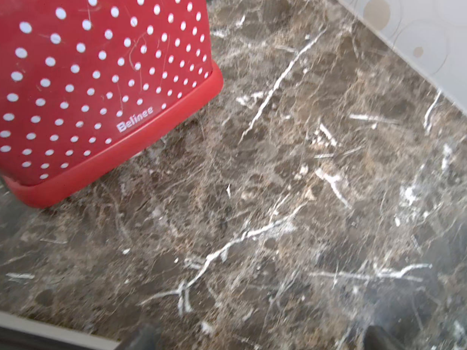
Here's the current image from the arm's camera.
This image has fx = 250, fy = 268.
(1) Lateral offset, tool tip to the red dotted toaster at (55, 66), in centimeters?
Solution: Left by 15.7 centimeters.
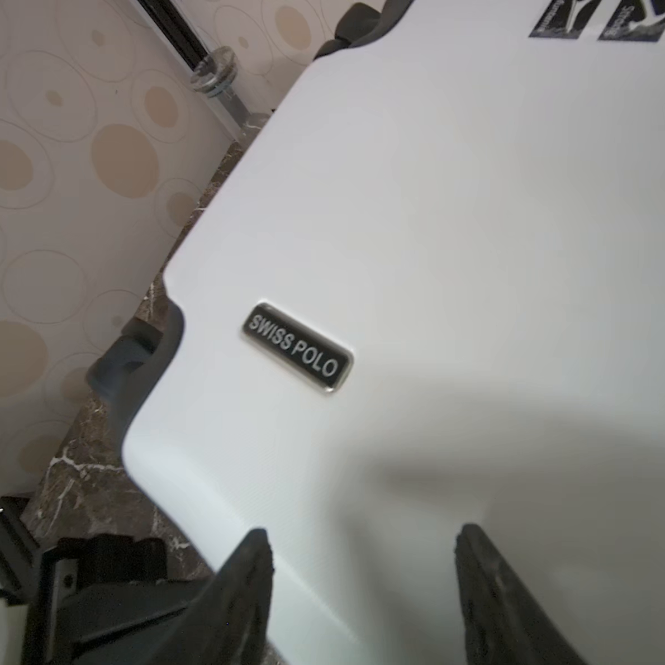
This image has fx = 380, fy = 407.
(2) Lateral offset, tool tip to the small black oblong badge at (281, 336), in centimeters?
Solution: Left by 3.5 centimeters.
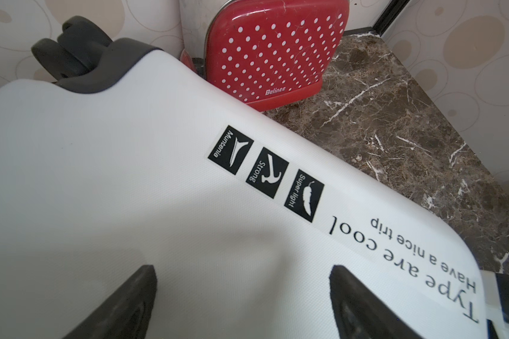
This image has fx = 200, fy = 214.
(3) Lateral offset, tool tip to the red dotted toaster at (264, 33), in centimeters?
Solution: Right by 2.9 centimeters.
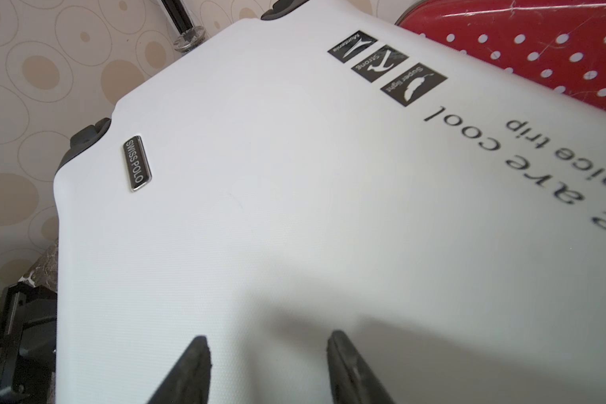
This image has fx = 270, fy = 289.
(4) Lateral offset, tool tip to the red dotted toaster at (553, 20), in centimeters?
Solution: Right by 20.4 centimeters.
